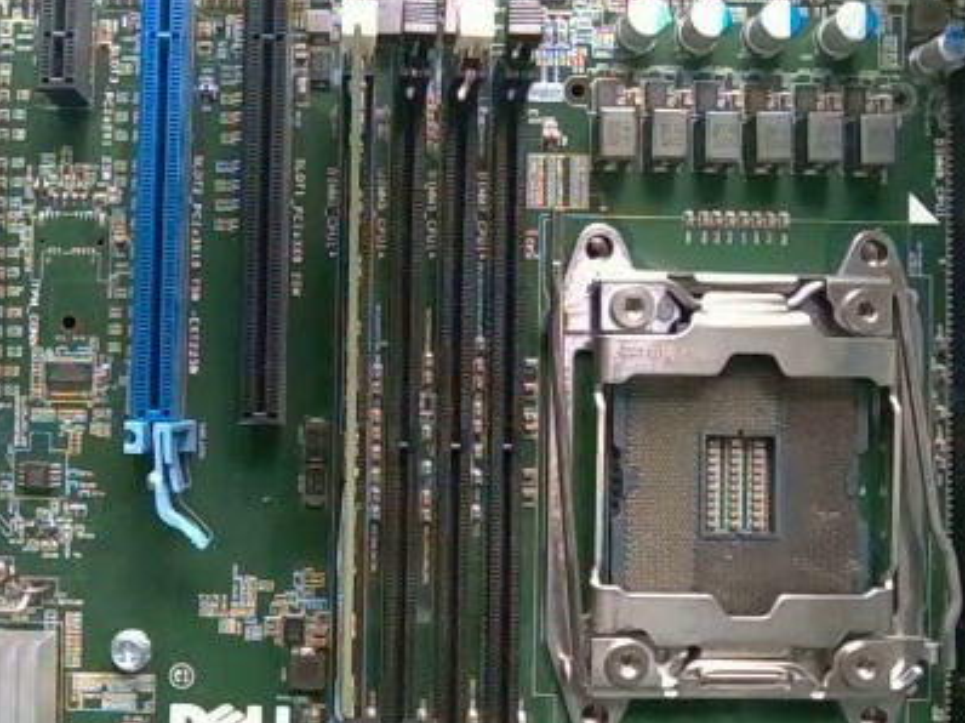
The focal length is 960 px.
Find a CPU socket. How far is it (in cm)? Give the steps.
Position in the image: (745, 474)
Edge pixels: (741, 698), (744, 276)
Size in the image = sqrt((744 - 741)**2 + (698 - 276)**2) = 422 px
Physical size ~ 8.4 cm
Distance = focal length * physical size / size in the image = 960 * 8.4 / 422 = 19.1 cm
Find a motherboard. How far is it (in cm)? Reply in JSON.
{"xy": [197, 595], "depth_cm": 19.2}
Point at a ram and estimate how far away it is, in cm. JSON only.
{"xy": [357, 377], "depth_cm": 19.1}
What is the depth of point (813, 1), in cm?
19.6
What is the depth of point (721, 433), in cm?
19.0
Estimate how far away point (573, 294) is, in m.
0.19
